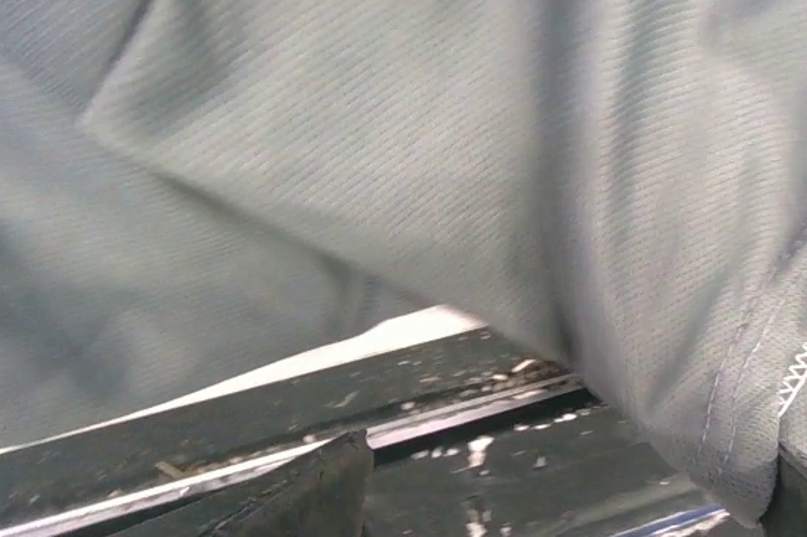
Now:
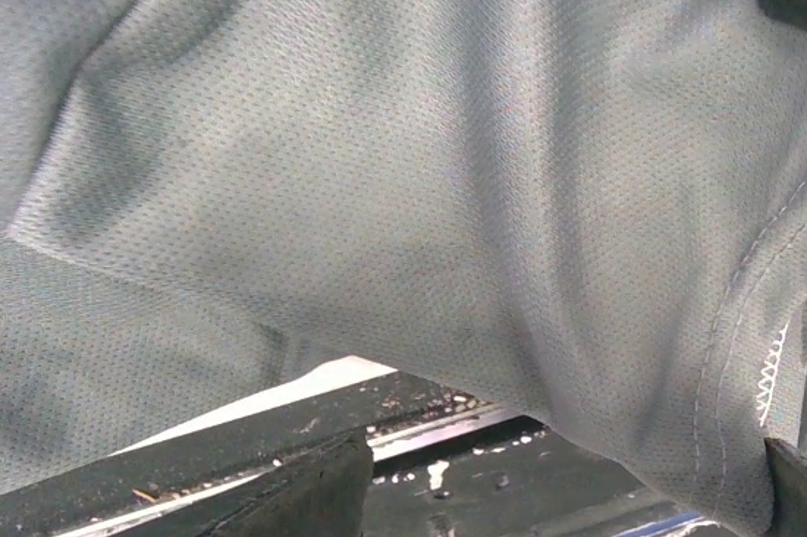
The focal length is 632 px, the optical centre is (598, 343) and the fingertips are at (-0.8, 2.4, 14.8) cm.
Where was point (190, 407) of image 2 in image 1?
[250, 356]
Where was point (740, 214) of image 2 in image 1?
[798, 197]
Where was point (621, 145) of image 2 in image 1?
[688, 107]
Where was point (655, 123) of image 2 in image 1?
[726, 88]
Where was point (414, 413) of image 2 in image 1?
[452, 390]
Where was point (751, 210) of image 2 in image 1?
out of view
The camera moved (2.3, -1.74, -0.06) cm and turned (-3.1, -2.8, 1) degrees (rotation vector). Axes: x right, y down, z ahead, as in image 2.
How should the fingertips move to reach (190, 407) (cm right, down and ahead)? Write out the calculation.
Same point in image 1: (250, 356)
Lens distortion: small
Without the rotation = (250, 356) rotated by (3.1, 2.8, -1) degrees = (289, 328)
Parallax in x = 289 - 190 = 99 px
Pixels from centre = 289 - 598 = -309 px
Depth = (focal length · move right - pixels from centre · move ahead) / parallax = (632 · 2.3 - (-309) · (-0.06)) / 99 = (1453.6 - 18.54) / 99 = 1435.06 / 99 = 14.5 cm
Right of the camera = (x - centre x) · depth / focal length = (190 - 598) · 14.5 / 632 = -9.4 cm
Down from the camera = (y - centre y) · depth / focal length = (407 - 343) · 14.5 / 632 = 1.5 cm
Offset = (right, down, depth) - fingertips = (-9.4, 1.5, 14.5) - (-0.8, 2.4, 14.8) = (-8.6, -0.9, -0.3) cm
Between the fingers? no
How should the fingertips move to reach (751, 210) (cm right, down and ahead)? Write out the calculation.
Same point in image 1: out of view, so can't triangulate
Depth ≈ 14.0 cm
Right of the camera = (x - centre x) · depth / focal length = (751 - 598) · 14.0 / 632 = 3.4 cm
Down from the camera = (y - centre y) · depth / focal length = (210 - 343) · 14.0 / 632 = -2.9 cm
Offset = (right, down, depth) - fingertips = (3.4, -2.9, 14.0) - (-0.8, 2.4, 14.8) = (4.2, -5.3, -0.8) cm
Between the fingers? no
